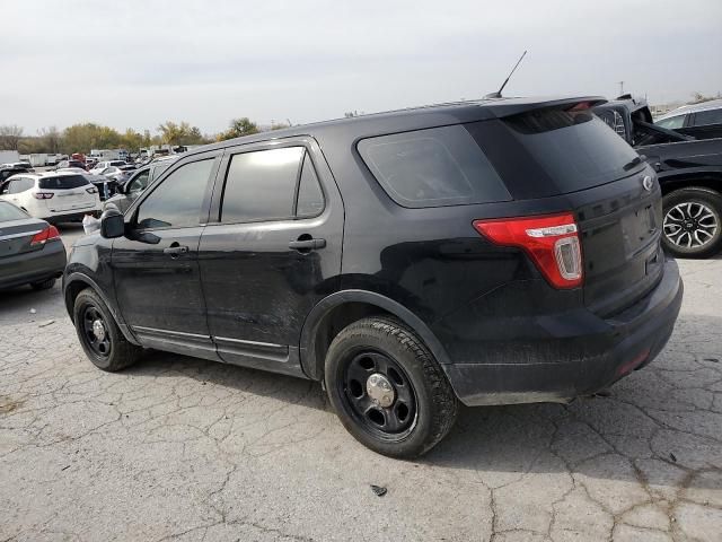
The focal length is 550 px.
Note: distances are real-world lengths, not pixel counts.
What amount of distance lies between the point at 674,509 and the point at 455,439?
1.10 m

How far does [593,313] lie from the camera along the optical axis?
2.43m

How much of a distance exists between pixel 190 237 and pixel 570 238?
2.39 meters

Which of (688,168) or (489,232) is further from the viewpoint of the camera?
(688,168)

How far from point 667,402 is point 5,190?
55.3 feet

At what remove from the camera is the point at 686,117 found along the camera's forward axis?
8945 mm

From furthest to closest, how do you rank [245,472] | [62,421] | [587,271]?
1. [62,421]
2. [245,472]
3. [587,271]

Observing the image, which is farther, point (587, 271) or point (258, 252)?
point (258, 252)

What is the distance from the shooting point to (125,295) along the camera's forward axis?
4.23 m

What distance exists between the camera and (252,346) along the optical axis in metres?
3.44

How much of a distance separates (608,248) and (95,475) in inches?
117

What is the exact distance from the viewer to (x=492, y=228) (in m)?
2.41

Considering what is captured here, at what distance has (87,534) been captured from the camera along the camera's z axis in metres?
2.62

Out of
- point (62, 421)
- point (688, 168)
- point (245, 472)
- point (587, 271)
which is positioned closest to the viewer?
point (587, 271)

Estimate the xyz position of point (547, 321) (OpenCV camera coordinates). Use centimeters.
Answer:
(81, 22, 239)

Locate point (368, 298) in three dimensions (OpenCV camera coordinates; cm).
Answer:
(4, 14, 277)

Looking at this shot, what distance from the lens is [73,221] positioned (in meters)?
14.8

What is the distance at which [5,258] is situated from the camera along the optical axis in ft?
23.3

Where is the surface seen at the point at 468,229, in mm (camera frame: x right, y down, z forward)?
(479, -183, 2459)

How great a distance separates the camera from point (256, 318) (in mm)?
3344

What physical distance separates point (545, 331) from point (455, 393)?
0.57 meters

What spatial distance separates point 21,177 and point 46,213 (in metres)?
1.58
